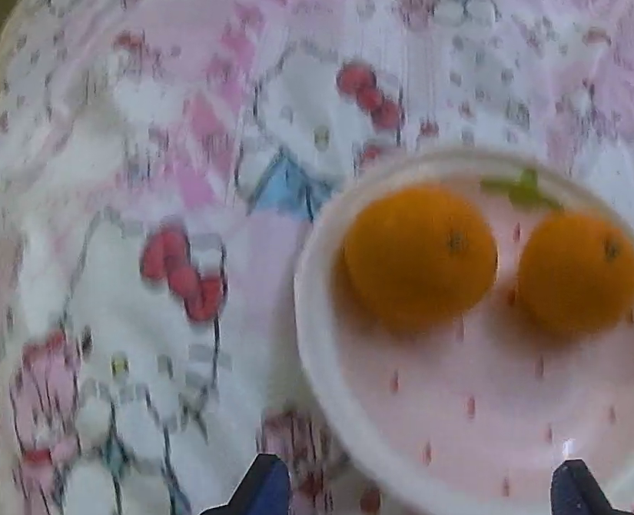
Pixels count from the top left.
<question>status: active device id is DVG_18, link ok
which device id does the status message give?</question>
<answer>the device id is DVG_18.</answer>
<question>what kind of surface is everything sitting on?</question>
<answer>it's a white and pink cloth printed with cartoon cats wearing red bows.</answer>
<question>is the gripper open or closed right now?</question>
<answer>it's open</answer>
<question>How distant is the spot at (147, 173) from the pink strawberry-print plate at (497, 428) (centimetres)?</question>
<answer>approx. 19.6 centimetres</answer>
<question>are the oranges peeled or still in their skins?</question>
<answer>they're both whole and still in their skins.</answer>
